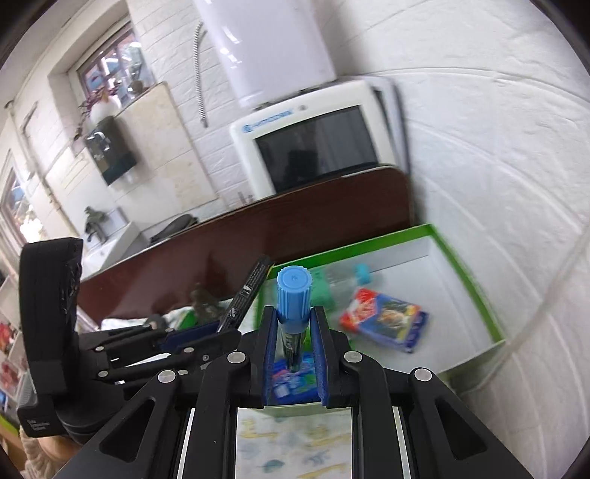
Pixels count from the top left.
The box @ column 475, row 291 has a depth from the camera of 20.1 centimetres.
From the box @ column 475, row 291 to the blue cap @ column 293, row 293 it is 23.5 centimetres.
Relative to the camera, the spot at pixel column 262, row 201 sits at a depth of 29.4 centimetres.
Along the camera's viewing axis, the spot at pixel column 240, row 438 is 20.5 centimetres out.
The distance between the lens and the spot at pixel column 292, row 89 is 28.8 centimetres.
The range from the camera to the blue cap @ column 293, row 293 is 9.7 centimetres.
